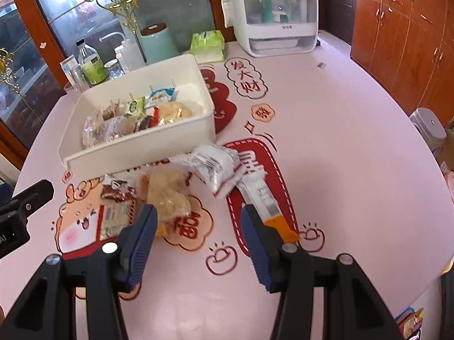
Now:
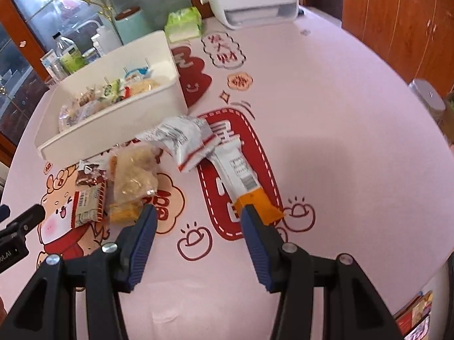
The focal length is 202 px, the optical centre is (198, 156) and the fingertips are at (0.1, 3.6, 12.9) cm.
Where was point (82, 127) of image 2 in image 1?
[114, 146]
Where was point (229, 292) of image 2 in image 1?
[250, 303]
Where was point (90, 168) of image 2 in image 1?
[118, 184]
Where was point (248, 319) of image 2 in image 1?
[265, 327]
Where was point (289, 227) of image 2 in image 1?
[303, 248]
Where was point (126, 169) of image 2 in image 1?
[160, 190]
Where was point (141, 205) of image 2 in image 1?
[172, 223]
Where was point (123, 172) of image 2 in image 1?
[157, 193]
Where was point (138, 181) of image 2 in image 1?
[173, 203]
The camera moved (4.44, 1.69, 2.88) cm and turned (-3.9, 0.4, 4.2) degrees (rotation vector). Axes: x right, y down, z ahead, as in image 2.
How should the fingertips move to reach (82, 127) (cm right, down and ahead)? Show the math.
Same point in image 1: (114, 146)
Lens distortion: too large to triangulate
Estimated depth ~ 28.5 cm
Right of the camera ~ -18.8 cm
Down from the camera ~ -4.6 cm
Offset = (right, down, depth) - fingertips = (-18.8, -4.6, 28.5) - (0.1, 3.6, 12.9) = (-18.9, -8.2, 15.6) cm
Between the fingers? no
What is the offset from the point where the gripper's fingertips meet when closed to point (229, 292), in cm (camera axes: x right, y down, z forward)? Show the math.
Same point in image 1: (250, 303)
Lens distortion: too large to triangulate
Estimated depth ~ 18.9 cm
Right of the camera ~ 3.5 cm
Down from the camera ~ 15.4 cm
Offset = (right, down, depth) - fingertips = (3.5, 15.4, 18.9) - (0.1, 3.6, 12.9) = (3.4, 11.8, 6.0) cm
Between the fingers? no
